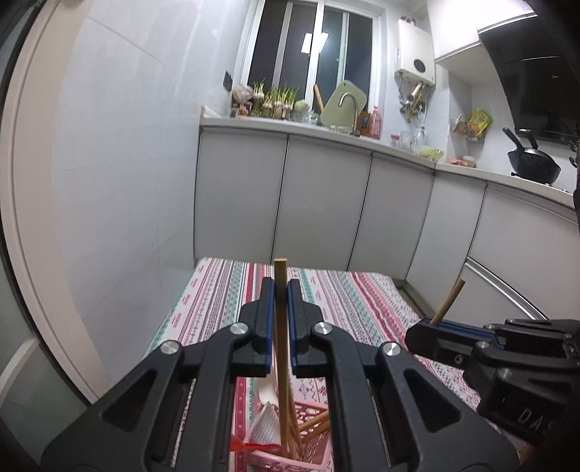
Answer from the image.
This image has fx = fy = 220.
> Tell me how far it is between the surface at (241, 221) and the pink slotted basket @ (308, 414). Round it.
Around 86 cm.
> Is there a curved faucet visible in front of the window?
Yes, there is one.
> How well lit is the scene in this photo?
The scene is brightly and fairly evenly lit.
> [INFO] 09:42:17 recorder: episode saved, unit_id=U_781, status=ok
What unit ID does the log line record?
The log line records the unit ID U_781.
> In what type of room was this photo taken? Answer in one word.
Kitchen
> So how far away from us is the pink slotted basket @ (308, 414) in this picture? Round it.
Around 23 cm.
